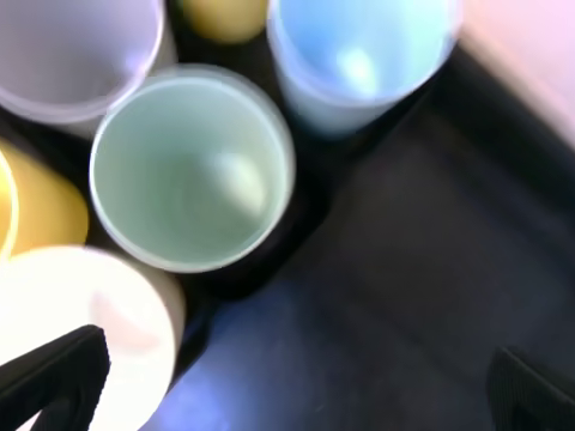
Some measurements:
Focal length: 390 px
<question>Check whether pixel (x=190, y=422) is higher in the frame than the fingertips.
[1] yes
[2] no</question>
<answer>[2]</answer>
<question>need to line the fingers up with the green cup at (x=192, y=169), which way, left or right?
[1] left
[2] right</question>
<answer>[1]</answer>
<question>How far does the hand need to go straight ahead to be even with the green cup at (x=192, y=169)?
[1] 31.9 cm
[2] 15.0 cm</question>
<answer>[2]</answer>
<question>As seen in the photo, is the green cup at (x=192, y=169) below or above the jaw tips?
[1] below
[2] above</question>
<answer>[2]</answer>
